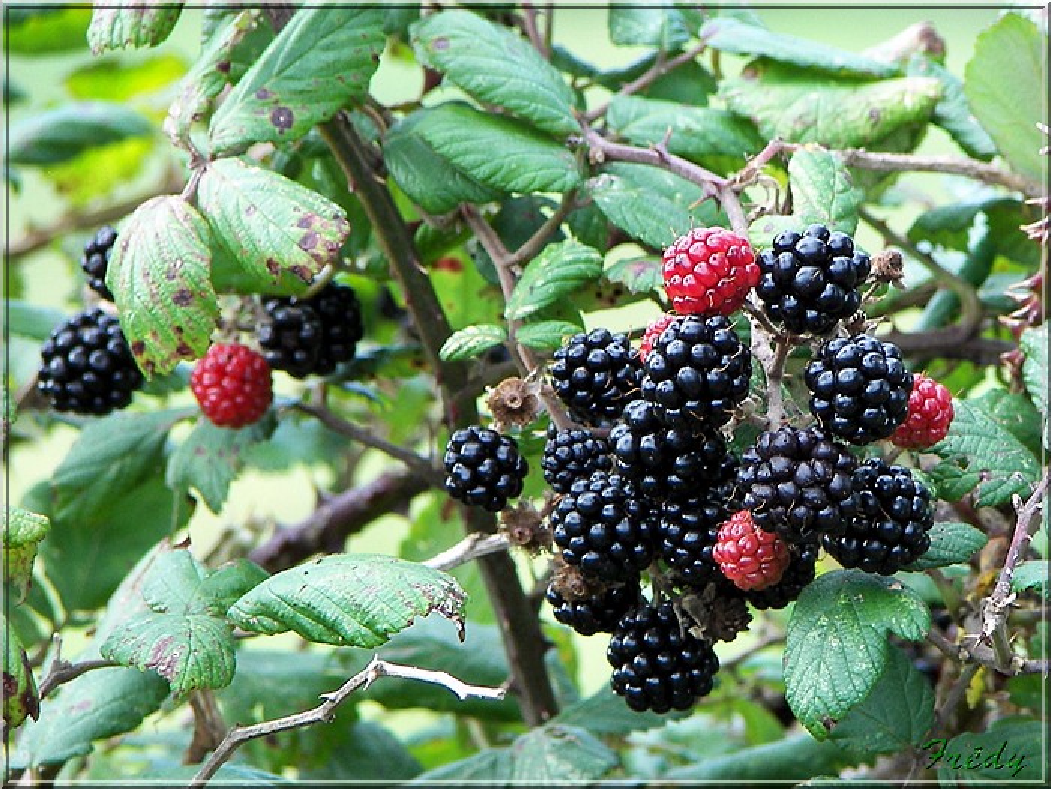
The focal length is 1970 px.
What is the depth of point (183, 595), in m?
0.374
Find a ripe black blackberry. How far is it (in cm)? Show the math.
Location: (798, 483)
Edges: (745, 450), (850, 519)
Apparent size = √((850 - 745)² + (519 - 450)²) = 126 px
True size ≈ 2.1 cm
Distance from the camera = focal length · true size / apparent size = 1970 · 2.1 / 126 = 32.8 cm
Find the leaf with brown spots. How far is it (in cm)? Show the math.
Location: (164, 284)
Edges: (161, 197), (167, 371)
Apparent size = √((167 - 161)² + (371 - 197)²) = 174 px
True size ≈ 3.3 cm
Distance from the camera = focal length · true size / apparent size = 1970 · 3.3 / 174 = 37.4 cm
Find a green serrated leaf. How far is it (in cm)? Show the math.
Location: (349, 598)
Edges: (231, 607), (463, 592)
Apparent size = √((463 - 231)² + (607 - 592)²) = 232 px
True size ≈ 4.0 cm
Distance from the camera = focal length · true size / apparent size = 1970 · 4.0 / 232 = 34.0 cm
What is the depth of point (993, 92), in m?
0.427
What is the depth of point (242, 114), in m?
0.391
